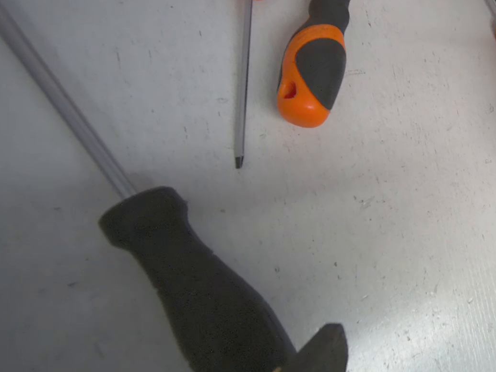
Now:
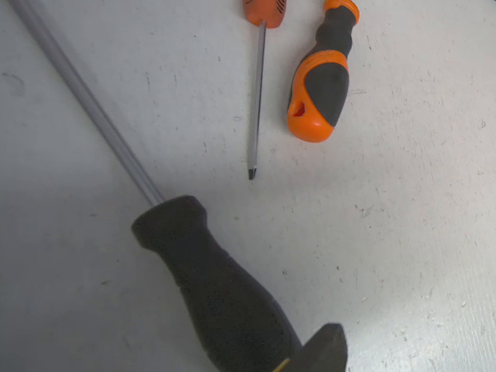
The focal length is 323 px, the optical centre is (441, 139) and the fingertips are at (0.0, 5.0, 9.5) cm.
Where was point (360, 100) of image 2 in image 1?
[358, 81]
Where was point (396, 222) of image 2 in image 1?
[399, 214]
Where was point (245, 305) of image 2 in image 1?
[230, 309]
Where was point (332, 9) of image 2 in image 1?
out of view
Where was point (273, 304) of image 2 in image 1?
[262, 305]
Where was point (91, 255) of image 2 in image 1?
[55, 254]
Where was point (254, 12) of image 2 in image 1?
out of view
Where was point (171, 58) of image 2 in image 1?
[144, 31]
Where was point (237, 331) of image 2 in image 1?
[222, 338]
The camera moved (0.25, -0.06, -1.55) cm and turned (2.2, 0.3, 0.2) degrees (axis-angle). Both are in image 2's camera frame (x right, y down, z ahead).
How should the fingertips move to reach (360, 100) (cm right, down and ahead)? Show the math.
In image 1: (358, 81)
Lens distortion: small
Without the rotation = (358, 81) rotated by (-2.2, -0.3, -0.2) degrees = (357, 94)
Shift in y = 94 - 100 = -6 px, too small to triangulate
Depth: about 19.2 cm
Right of the camera = (x - centre x) * depth / focal length = (360 - 441) * 19.2 / 323 = -4.8 cm
Down from the camera = (y - centre y) * depth / focal length = (100 - 139) * 19.2 / 323 = -2.3 cm
Offset = (right, down, depth) - fingertips = (-4.8, -2.3, 19.2) - (0.0, 5.0, 9.5) = (-4.8, -7.3, 9.7) cm
If I closed now, would that point be between the fingertips? no
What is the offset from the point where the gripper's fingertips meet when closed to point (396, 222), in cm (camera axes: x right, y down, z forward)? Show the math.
In image 1: (399, 214)
Lens distortion: small
Without the rotation = (399, 214) rotated by (-2.2, -0.3, -0.2) degrees = (397, 227)
Shift in y = 227 - 222 = 5 px, too small to triangulate
Depth: about 18.8 cm
Right of the camera: about -2.6 cm
Down from the camera: about 4.5 cm
Offset = (right, down, depth) - fingertips = (-2.6, 4.5, 18.8) - (0.0, 5.0, 9.5) = (-2.6, -0.5, 9.3) cm
If I closed now, would that point be between the fingertips? no
